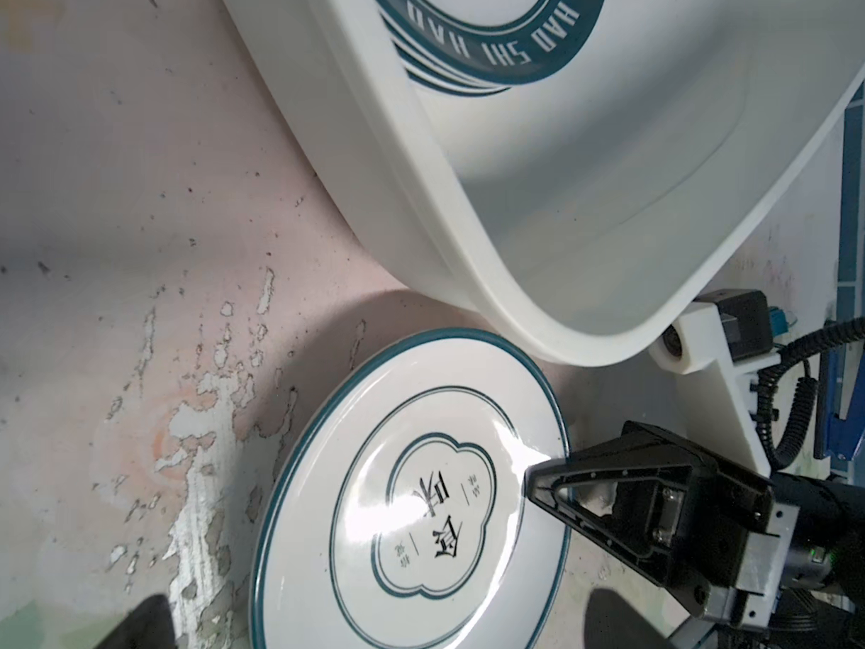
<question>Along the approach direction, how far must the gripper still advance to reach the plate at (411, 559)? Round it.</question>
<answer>0.09 metres.</answer>
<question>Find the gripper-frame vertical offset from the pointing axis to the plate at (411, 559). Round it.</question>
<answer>Down 0.10 metres.</answer>
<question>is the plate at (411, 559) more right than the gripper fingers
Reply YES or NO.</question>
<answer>YES.</answer>
